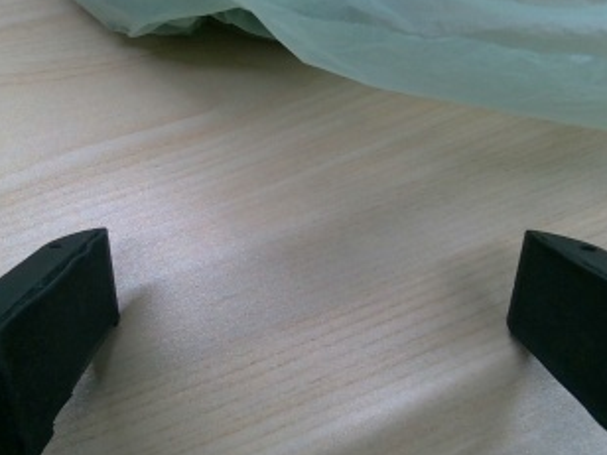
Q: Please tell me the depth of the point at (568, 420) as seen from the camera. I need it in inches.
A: about 3.8 in
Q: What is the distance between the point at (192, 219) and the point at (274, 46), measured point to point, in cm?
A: about 6.8 cm
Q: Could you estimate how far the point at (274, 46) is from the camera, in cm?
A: about 14.1 cm
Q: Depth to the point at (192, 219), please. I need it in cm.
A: about 11.1 cm
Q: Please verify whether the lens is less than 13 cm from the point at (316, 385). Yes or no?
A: yes
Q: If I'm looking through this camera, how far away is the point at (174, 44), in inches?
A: about 5.5 in
